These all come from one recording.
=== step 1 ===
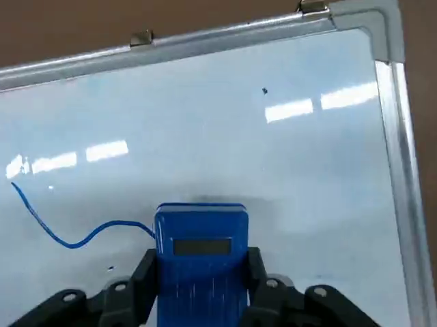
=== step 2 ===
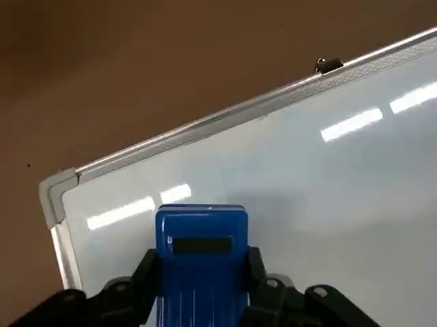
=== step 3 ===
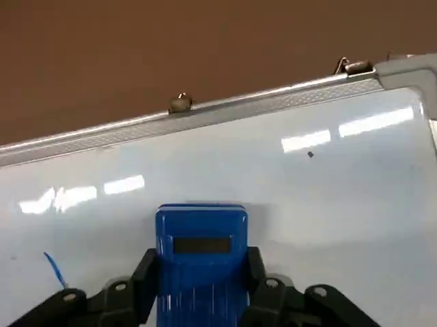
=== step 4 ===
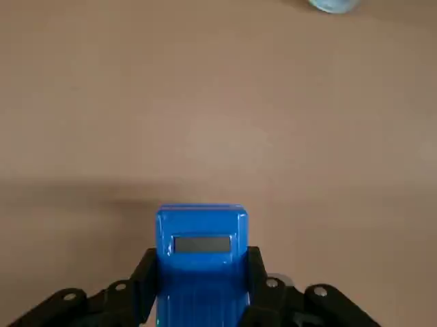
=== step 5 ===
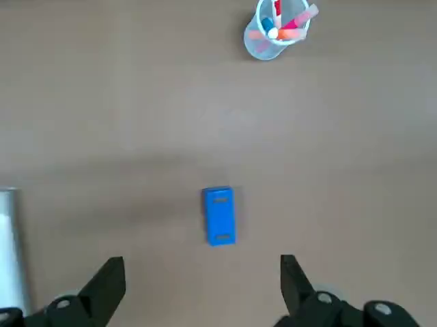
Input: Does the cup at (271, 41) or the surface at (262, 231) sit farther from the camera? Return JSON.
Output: {"value": "surface at (262, 231)"}
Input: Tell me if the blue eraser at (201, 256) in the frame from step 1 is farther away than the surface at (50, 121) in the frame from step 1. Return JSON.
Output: {"value": false}
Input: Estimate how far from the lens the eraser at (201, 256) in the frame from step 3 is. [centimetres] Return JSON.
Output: {"value_cm": 13.8}
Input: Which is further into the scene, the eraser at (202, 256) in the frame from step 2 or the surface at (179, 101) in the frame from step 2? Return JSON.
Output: {"value": "surface at (179, 101) in the frame from step 2"}
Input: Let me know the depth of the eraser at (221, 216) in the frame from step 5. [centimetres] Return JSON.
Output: {"value_cm": 50.1}
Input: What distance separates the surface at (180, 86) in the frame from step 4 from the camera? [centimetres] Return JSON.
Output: {"value_cm": 30.7}
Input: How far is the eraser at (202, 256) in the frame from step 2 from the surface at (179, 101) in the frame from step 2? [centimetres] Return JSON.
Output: {"value_cm": 14.6}
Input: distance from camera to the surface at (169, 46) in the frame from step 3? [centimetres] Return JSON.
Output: {"value_cm": 20.0}
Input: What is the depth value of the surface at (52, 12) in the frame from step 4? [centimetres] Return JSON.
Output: {"value_cm": 28.5}
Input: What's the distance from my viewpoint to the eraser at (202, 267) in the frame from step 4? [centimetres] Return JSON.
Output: {"value_cm": 13.7}
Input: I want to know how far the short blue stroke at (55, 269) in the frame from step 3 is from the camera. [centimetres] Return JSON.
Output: {"value_cm": 18.6}
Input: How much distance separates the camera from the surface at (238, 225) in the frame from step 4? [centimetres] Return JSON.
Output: {"value_cm": 13.9}
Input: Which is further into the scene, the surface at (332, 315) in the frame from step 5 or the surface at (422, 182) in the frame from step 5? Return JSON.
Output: {"value": "surface at (422, 182) in the frame from step 5"}
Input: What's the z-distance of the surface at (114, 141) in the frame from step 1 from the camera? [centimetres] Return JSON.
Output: {"value_cm": 19.0}
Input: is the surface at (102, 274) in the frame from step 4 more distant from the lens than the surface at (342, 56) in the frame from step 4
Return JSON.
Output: {"value": false}
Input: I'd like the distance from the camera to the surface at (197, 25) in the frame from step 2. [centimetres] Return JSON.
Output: {"value_cm": 23.8}
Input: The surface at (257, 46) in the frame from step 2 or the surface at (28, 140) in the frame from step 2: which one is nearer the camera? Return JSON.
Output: {"value": "surface at (257, 46) in the frame from step 2"}
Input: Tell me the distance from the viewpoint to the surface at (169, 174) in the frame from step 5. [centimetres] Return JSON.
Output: {"value_cm": 51.8}
